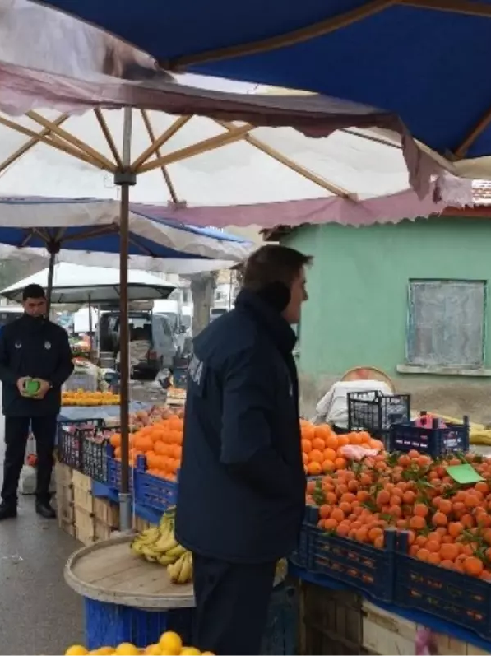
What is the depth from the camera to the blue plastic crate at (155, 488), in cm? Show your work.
Edges: (144, 457), (144, 507)
Physical size parallel to the image plane ≈ 31.6 cm
Apparent size = 507 - 457 = 50 px
Focal length ≈ 780 px
Depth = focal length * physical size / apparent size = 780 * 31.6 / 50 = 493.0 cm
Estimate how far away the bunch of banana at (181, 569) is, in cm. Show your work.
Edges: (184, 552), (184, 584)
Physical size parallel to the image plane ≈ 14.1 cm
Apparent size = 584 - 552 = 32 px
Depth = focal length * physical size / apparent size = 780 * 14.1 / 32 = 343.7 cm
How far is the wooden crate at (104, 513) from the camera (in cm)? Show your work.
Edges: (109, 499), (109, 529)
Physical size parallel to the image plane ≈ 22.7 cm
Apparent size = 529 - 499 = 30 px
Depth = focal length * physical size / apparent size = 780 * 22.7 / 30 = 590.2 cm
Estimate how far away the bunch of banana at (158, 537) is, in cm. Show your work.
Edges: (131, 549), (175, 513)
Physical size parallel to the image plane ≈ 27.9 cm
Apparent size = sqrt((175 - 131)^2 + (549 - 513)^2) = 57 px
Depth = focal length * physical size / apparent size = 780 * 27.9 / 57 = 381.8 cm
